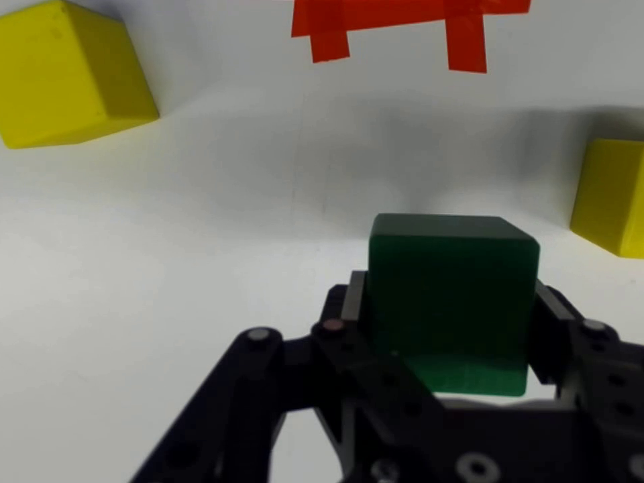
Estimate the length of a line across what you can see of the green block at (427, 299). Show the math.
True size ≈ 5.2 cm
Edge pixels: (363, 293), (531, 311)
Apparent size = √((531 - 363)² + (311 - 293)²) = 169 px
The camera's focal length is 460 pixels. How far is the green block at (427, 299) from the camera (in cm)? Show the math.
Distance = focal length · true size / apparent size = 460 · 5.2 / 169 = 14.2 cm
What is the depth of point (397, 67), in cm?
23.1
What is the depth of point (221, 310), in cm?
27.0
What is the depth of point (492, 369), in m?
0.146
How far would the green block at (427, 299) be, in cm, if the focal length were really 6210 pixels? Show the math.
Distance = focal length · true size / apparent size = 6210 · 5.2 / 169 = 191.1 cm
